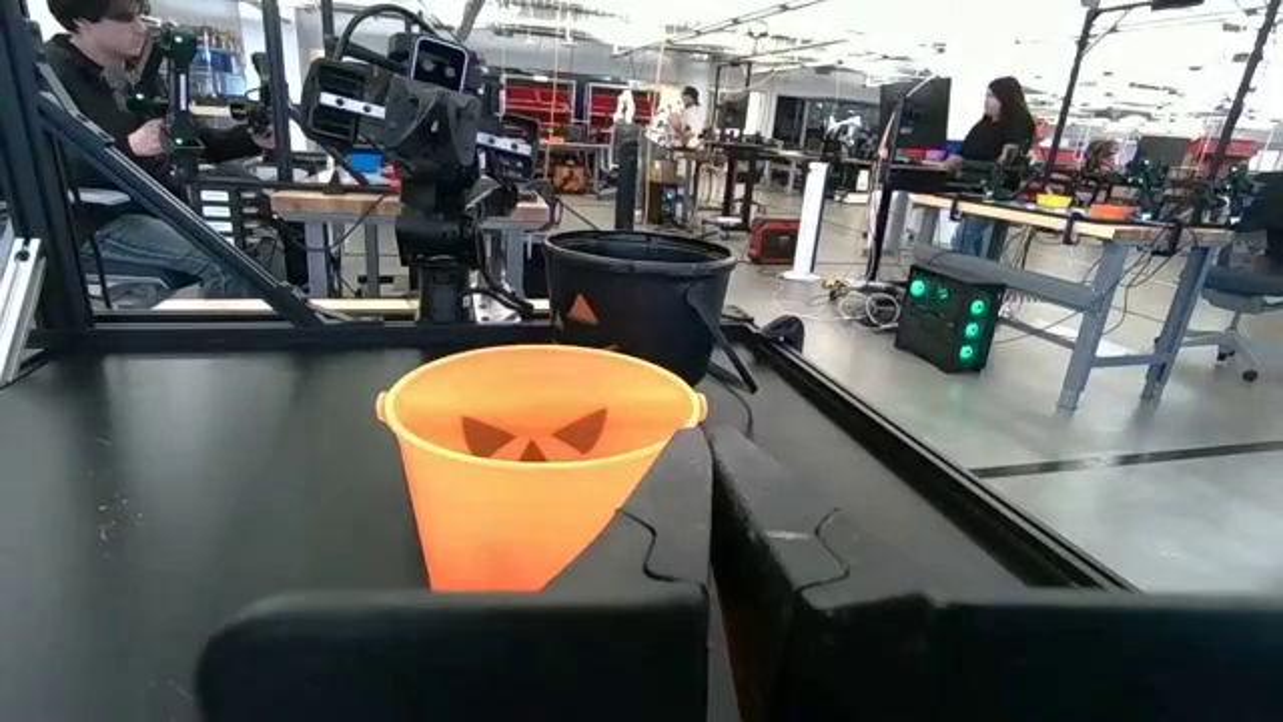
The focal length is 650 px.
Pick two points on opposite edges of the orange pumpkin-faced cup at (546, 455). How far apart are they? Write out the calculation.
True size ≈ 13.5 cm
Edges: (412, 498), (705, 406)
Size in the image = sqrt((705 - 412)^2 + (498 - 406)^2) = 307 px
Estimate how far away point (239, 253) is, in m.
0.65
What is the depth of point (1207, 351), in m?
3.98
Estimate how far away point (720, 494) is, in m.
0.09
